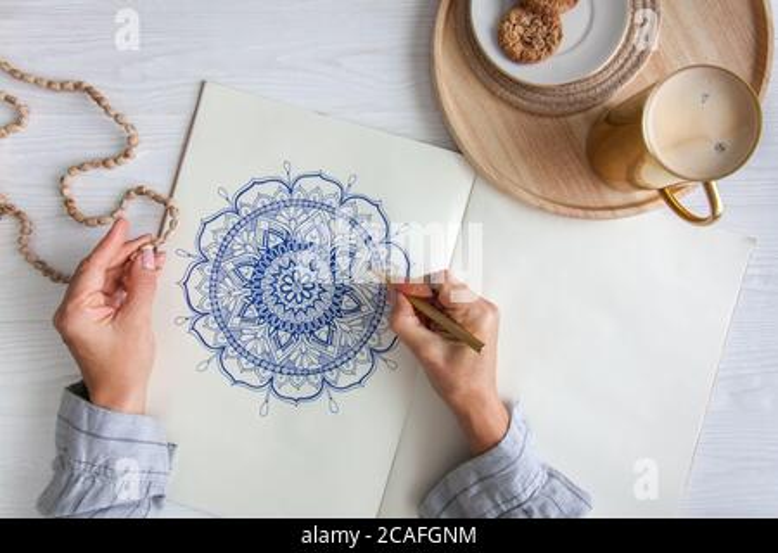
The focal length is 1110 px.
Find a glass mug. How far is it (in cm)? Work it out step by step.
Position in the image: (678, 137)
Edges: (593, 168), (759, 106)
Apparent size = √((759 - 593)² + (168 - 106)²) = 177 px
Real size ≈ 11.6 cm
Depth = focal length · real size / apparent size = 1110 · 11.6 / 177 = 72.7 cm
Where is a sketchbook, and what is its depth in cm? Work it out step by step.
Position in the image: (331, 343)
Edges: (159, 286), (714, 363)
Apparent size = √((714 - 159)² + (363 - 286)²) = 560 px
Real size ≈ 40.6 cm
Depth = focal length · real size / apparent size = 1110 · 40.6 / 560 = 80.5 cm
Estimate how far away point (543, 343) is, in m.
0.81
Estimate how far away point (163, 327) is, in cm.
79.6
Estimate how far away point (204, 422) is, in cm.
79.4
